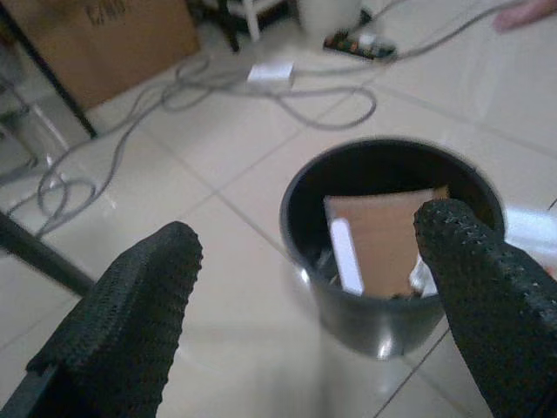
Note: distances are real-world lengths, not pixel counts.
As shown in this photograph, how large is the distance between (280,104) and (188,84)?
0.371 meters

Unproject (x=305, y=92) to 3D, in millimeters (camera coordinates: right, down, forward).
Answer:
(65, -349, 1050)

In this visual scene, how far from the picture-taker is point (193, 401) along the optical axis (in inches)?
22.68

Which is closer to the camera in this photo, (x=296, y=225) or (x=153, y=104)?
(x=296, y=225)

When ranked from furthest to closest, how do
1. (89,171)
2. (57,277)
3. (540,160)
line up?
1. (89,171)
2. (540,160)
3. (57,277)

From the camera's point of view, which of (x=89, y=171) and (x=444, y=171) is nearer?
(x=444, y=171)

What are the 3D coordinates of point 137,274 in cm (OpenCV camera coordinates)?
(-2.9, 1.3, 7.0)

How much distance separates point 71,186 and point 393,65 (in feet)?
3.238

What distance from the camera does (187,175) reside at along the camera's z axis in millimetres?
915

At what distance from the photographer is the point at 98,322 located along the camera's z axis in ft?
0.198

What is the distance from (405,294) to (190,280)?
44.6 cm

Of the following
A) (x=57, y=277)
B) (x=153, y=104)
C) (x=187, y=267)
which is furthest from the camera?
(x=153, y=104)

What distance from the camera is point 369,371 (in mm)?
562

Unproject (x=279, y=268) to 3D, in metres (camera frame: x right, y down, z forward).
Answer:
(-0.006, 0.115, 0.703)

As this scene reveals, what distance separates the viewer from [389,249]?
502mm

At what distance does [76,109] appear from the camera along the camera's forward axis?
101.2cm

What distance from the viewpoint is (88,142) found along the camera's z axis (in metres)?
1.081

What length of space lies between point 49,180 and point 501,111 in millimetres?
1217

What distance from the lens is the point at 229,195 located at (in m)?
0.851

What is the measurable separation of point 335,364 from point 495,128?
67.0 centimetres

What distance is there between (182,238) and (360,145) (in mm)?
450

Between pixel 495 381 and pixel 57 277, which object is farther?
pixel 57 277

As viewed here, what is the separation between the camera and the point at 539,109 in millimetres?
859
